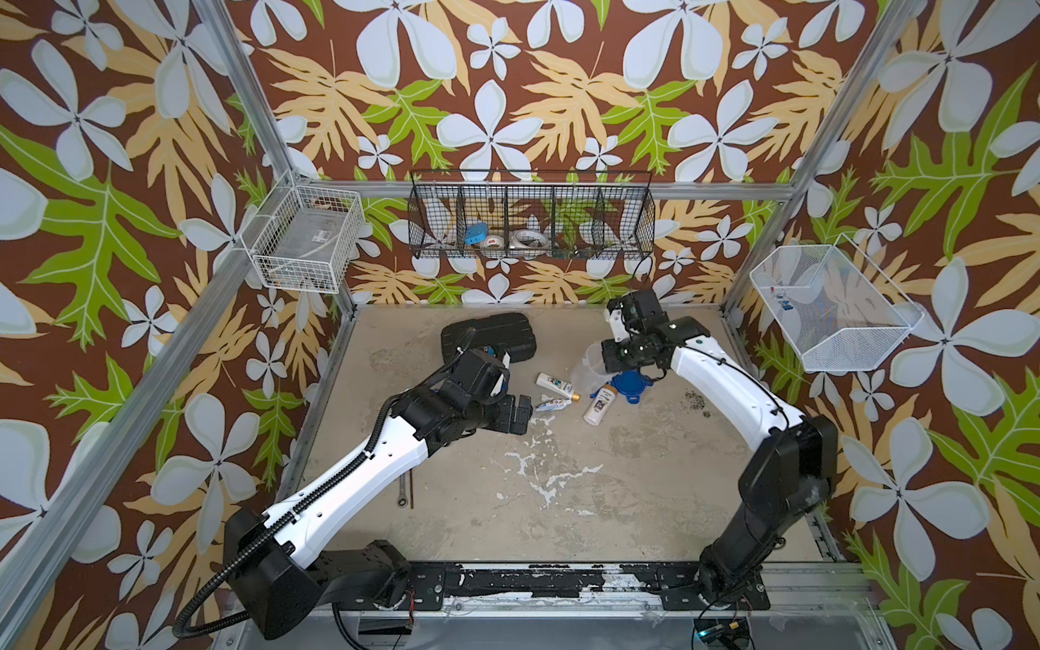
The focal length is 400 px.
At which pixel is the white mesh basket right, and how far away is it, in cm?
(841, 313), 82.4 cm
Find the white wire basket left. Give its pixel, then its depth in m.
(306, 238), 0.871 m
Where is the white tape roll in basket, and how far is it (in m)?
(526, 236), 1.003 m
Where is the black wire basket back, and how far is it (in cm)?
(582, 215), 99.0 cm
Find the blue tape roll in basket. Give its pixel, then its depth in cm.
(476, 233), 97.5 cm
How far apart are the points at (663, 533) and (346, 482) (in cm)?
66.9
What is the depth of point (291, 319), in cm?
97.6
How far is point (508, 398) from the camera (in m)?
0.668
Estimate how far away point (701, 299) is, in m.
1.264
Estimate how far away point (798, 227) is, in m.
0.973
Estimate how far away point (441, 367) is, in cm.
59.5
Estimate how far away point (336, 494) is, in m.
0.438
